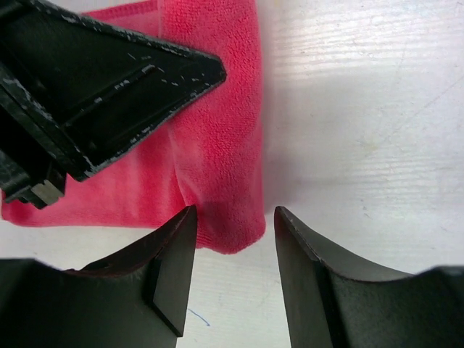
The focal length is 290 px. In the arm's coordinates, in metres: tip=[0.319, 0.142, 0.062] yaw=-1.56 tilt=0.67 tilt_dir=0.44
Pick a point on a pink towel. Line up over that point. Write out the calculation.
Pink towel: at (200, 159)
Spot straight below the gripper: (242, 205)
Error right in the picture ≈ -0.022 m
Error up in the picture ≈ 0.025 m
Picture right, in the arm's axes = (cos(yaw), sin(yaw)) = (cos(-1.56), sin(-1.56)) = (0.011, -1.000)
Picture up, in the arm's axes = (-sin(yaw), cos(yaw)) = (1.000, 0.011)
Move = error right * picture right + error up * picture up = -0.022 * (0.011, -1.000) + 0.025 * (1.000, 0.011) = (0.025, 0.022) m
Goal = tip + move = (0.319, 0.142) + (0.025, 0.022) = (0.344, 0.164) m
Length of the move = sqrt(0.025^2 + 0.022^2) = 0.033 m
Lined up before the move (within 0.02 m)? 0.033 >= 0.02, so no
